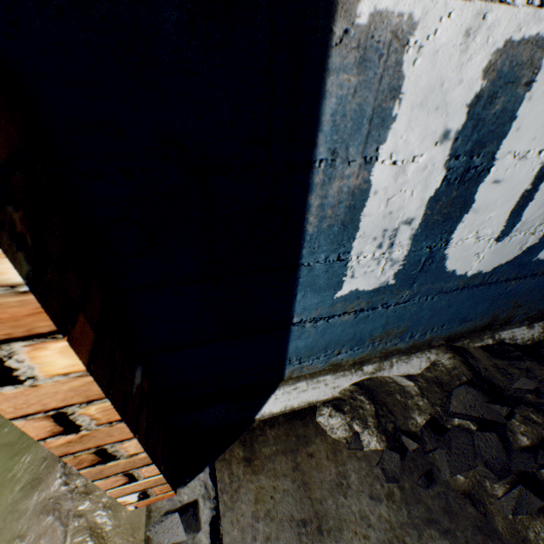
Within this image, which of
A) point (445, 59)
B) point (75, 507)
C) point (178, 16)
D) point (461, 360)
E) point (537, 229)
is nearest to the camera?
point (178, 16)

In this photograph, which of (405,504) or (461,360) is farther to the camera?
(461,360)

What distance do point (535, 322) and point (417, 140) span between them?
1874 mm

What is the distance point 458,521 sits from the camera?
1.14 m

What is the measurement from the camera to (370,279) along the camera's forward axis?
1.08m

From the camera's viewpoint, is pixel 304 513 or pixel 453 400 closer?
pixel 304 513

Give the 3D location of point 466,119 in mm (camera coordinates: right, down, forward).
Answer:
(536, -421, 750)

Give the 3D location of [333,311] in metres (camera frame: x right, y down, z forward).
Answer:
(0.26, 0.17, 1.15)

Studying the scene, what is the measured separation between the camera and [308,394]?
57.1 inches

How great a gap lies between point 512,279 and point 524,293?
25 centimetres

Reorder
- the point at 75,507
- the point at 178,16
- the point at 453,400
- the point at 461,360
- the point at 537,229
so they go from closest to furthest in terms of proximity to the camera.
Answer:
1. the point at 178,16
2. the point at 75,507
3. the point at 537,229
4. the point at 453,400
5. the point at 461,360

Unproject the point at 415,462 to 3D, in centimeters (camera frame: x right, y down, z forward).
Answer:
(68, 91, 129)

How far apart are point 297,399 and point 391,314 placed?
2.14 ft

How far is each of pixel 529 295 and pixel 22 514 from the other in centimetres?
272

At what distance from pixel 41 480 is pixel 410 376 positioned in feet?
6.21

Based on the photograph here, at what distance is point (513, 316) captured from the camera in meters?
1.71

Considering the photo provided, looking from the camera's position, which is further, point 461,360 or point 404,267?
point 461,360

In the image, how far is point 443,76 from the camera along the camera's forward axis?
2.17 ft

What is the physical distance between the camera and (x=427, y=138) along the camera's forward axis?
2.48ft

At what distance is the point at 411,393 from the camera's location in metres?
1.49

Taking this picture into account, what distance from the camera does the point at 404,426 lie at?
1.39 metres

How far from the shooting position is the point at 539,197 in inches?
41.2

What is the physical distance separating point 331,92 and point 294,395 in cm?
133
